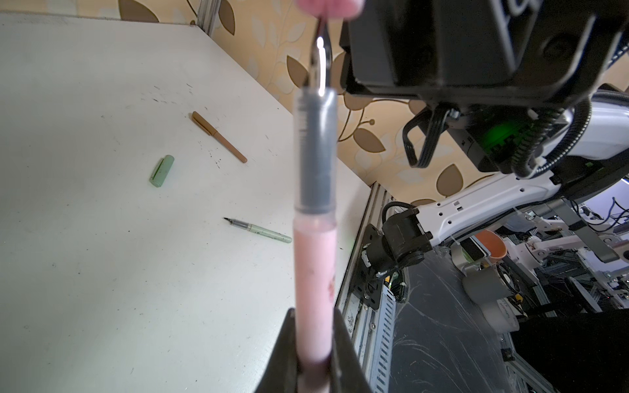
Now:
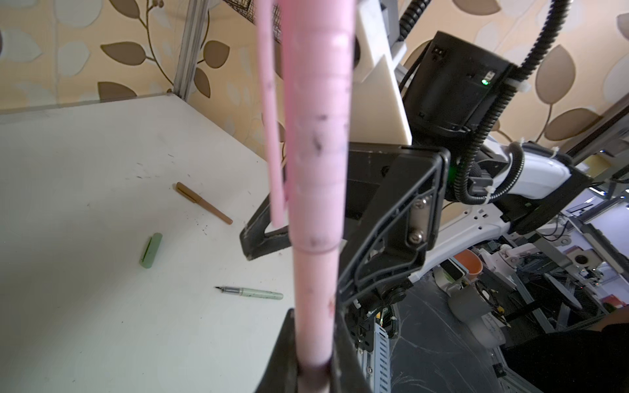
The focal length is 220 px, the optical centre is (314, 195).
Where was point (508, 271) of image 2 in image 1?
[532, 263]
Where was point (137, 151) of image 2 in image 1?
[155, 75]
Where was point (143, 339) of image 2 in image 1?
[148, 251]
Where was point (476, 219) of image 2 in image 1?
[518, 180]
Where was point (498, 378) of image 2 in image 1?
[505, 362]
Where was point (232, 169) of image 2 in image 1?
[251, 111]
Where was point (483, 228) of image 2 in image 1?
[525, 191]
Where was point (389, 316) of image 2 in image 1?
[399, 282]
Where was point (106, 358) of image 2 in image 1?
[111, 260]
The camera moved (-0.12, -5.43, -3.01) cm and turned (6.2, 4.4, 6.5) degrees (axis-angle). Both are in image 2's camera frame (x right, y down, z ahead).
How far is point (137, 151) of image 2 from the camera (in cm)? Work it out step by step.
Match in image 1: (155, 75)
Lens distortion: small, but non-square pixels can throw off triangulation
Estimated depth ≈ 47.6 cm
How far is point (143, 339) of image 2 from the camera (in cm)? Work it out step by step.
Match in image 1: (148, 251)
Lens distortion: small, but non-square pixels can throw off triangulation
Estimated depth ≈ 28.3 cm
